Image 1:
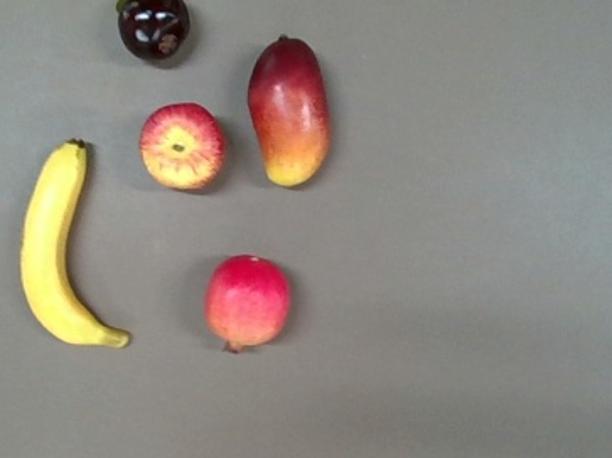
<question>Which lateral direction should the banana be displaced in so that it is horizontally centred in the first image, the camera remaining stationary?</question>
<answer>right</answer>
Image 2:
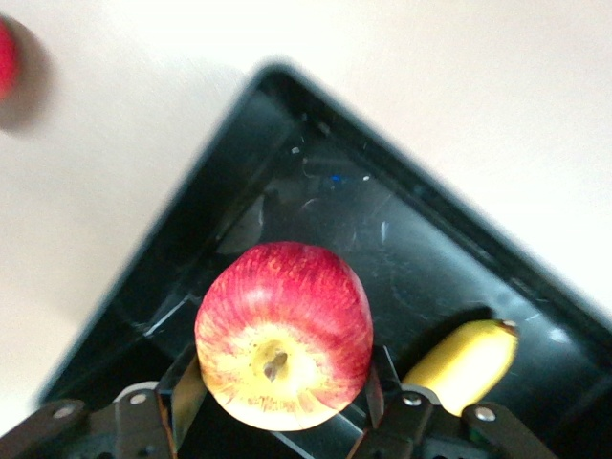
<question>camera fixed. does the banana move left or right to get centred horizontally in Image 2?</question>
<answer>left</answer>
